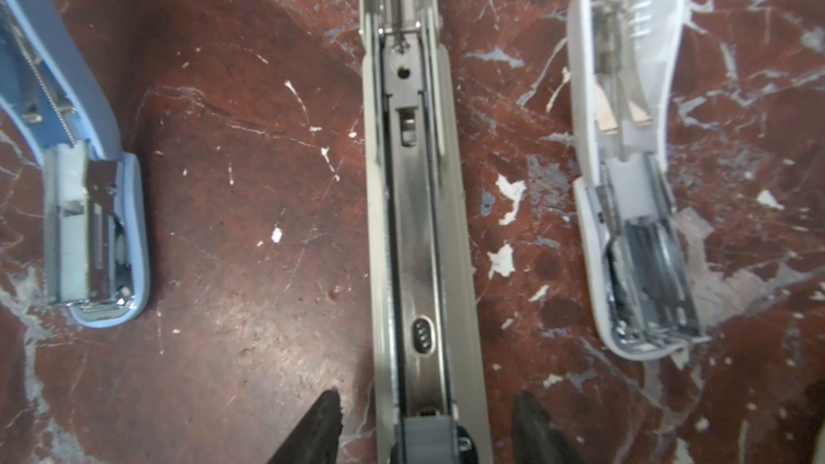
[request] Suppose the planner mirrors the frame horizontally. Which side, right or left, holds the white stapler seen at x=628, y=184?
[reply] left
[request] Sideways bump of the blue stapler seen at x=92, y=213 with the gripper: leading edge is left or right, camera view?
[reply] left
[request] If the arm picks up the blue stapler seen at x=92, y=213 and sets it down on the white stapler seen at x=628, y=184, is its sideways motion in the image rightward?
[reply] yes
